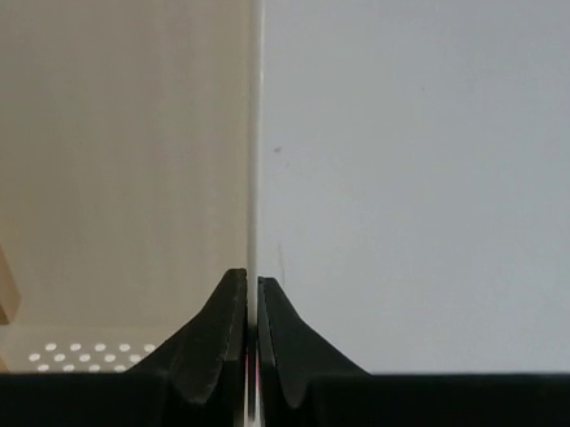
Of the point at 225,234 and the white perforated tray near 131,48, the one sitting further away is the point at 225,234.
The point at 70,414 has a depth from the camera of 0.032 m.
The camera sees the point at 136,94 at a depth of 0.186 m.
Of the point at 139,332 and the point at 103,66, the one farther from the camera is the point at 139,332.
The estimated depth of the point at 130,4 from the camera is 0.170 m.
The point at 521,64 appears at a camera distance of 0.572 m.
